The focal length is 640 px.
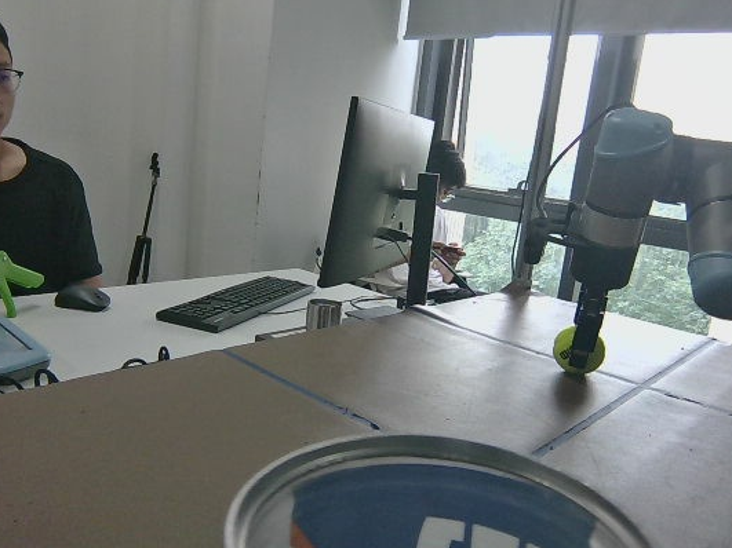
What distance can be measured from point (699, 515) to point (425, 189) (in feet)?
2.604

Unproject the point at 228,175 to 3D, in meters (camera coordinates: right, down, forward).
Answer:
(-0.553, -0.395, 2.565)

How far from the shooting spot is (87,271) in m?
1.504

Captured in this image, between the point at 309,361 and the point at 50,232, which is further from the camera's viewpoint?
the point at 50,232

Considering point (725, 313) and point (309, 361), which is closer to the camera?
point (725, 313)

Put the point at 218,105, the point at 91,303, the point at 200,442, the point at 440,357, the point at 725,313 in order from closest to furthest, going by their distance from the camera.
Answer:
the point at 200,442 → the point at 725,313 → the point at 440,357 → the point at 91,303 → the point at 218,105

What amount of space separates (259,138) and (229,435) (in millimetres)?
1985

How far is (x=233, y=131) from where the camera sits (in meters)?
2.517

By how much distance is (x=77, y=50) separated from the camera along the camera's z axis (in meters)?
2.550

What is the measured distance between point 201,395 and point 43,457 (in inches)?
7.18

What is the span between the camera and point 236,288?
4.936 feet

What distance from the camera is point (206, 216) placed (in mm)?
2658

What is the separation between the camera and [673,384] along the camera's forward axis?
0.896 metres

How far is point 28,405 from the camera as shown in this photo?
1.982 ft

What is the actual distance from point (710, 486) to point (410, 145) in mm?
895

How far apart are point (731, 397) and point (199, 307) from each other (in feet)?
3.107

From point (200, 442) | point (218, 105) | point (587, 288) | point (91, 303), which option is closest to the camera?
point (200, 442)

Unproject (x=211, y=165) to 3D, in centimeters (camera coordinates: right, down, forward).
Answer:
(-63.0, -44.1, 260.8)

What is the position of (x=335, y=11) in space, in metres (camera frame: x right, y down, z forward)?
(-0.123, -1.062, 2.595)

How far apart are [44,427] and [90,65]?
2.411m

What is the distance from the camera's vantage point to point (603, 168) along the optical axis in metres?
0.722

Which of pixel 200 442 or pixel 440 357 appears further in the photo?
pixel 440 357

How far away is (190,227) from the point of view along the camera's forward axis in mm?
2719
